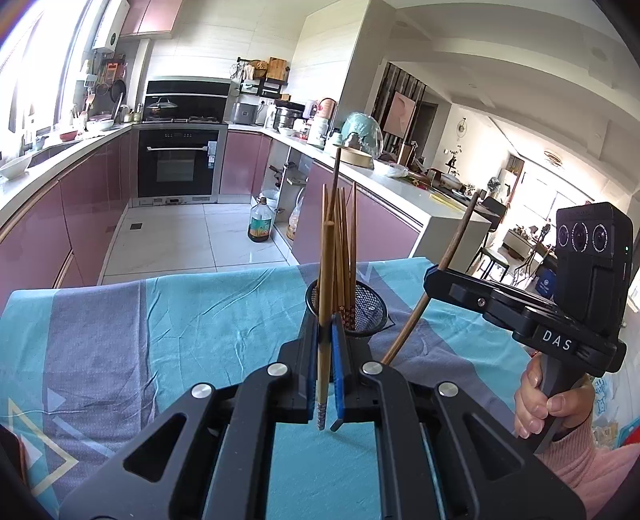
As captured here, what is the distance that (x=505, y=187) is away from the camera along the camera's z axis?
15.288ft

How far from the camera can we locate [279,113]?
1.82m

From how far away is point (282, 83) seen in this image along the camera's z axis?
219.1cm

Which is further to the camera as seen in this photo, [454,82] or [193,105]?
[454,82]

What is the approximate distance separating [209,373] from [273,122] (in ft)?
7.04

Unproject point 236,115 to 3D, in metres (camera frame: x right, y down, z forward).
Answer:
(-0.784, -1.312, 1.893)

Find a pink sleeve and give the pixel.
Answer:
(572, 459)

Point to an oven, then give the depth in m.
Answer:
(178, 160), 1.786 m

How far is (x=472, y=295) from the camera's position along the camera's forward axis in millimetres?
126

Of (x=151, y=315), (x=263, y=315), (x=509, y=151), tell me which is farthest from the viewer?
(x=509, y=151)

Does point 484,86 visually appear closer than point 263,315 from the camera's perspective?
No

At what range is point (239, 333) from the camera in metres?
0.29

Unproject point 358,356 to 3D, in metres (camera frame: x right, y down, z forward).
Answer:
(0.014, 0.038, 0.089)

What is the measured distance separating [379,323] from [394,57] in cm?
355.8

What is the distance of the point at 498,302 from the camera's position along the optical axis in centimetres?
11.4

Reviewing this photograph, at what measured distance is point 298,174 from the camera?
1.68m

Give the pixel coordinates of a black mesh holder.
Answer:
[370, 310]

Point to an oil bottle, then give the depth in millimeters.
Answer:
(259, 224), 1773 millimeters

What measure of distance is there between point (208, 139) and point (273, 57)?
4.106 feet

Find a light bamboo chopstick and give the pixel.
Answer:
(326, 280)

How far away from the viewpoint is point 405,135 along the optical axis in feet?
11.13

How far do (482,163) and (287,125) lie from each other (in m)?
4.89
